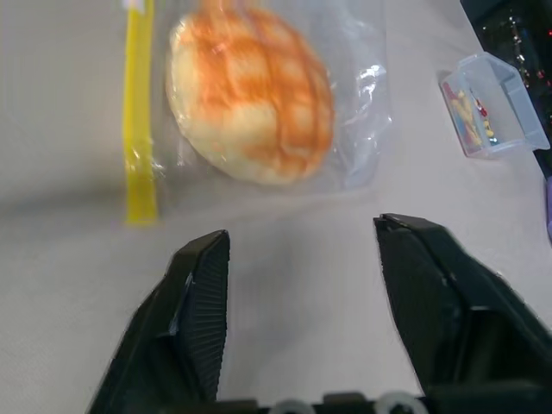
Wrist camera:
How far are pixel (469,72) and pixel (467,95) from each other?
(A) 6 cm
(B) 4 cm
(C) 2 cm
C
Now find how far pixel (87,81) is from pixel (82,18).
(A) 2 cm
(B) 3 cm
B
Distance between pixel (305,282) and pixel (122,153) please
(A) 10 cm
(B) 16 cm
A
